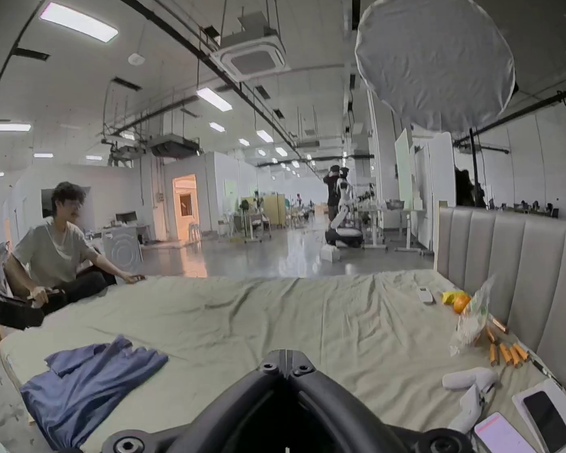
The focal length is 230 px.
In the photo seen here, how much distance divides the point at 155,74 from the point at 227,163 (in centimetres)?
391.7

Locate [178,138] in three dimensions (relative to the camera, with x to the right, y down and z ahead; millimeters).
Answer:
(-3357, -2916, 6669)

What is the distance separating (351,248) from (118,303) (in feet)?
12.619

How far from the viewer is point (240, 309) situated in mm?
835

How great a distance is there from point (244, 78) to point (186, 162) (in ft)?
15.828

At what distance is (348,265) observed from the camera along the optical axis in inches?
120.32

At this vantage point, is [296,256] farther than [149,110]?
No

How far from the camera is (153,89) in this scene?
5836 millimetres

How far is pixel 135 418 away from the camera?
29.2 cm

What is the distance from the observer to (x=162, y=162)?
25.139 feet

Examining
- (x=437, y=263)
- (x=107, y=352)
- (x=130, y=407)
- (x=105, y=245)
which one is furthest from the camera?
(x=105, y=245)

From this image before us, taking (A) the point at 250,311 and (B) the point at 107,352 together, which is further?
(A) the point at 250,311

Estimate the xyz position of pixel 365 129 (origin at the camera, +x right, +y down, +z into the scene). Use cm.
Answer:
(275.3, -336.7, 711.1)

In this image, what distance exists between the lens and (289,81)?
21.999 feet

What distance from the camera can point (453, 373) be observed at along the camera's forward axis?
335mm

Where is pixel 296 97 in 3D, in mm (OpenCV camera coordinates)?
(464, -4665, 7464)

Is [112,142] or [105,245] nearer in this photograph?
[105,245]

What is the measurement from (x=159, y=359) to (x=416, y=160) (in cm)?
461.8

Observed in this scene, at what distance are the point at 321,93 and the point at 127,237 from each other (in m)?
7.443

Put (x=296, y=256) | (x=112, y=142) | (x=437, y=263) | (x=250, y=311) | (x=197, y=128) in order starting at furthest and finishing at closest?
(x=197, y=128) > (x=112, y=142) > (x=296, y=256) > (x=437, y=263) > (x=250, y=311)

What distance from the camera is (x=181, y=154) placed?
24.036 feet

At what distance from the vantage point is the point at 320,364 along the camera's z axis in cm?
48.6

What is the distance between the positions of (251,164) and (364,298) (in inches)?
314.12
